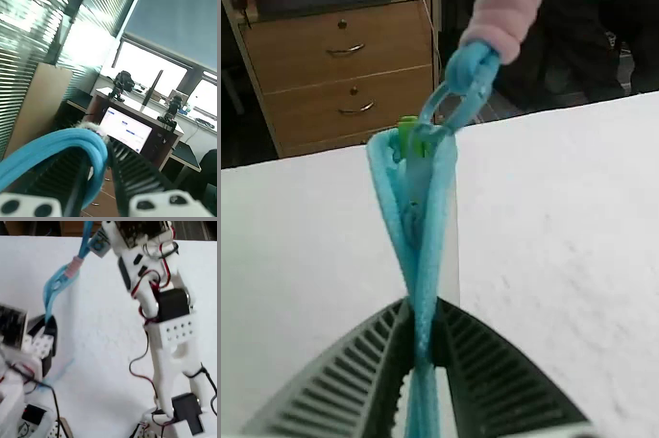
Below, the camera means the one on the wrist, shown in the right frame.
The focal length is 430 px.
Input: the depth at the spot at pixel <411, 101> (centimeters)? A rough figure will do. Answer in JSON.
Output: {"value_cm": 136}
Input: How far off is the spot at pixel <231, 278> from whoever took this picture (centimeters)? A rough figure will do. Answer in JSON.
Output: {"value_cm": 40}
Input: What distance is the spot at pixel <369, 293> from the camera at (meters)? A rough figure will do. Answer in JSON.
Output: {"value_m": 0.38}
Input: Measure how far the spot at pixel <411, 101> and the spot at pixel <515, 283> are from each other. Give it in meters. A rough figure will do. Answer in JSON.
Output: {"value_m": 1.08}
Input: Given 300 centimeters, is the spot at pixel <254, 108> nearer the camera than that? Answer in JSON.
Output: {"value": true}
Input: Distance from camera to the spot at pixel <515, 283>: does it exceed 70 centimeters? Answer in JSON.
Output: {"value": false}
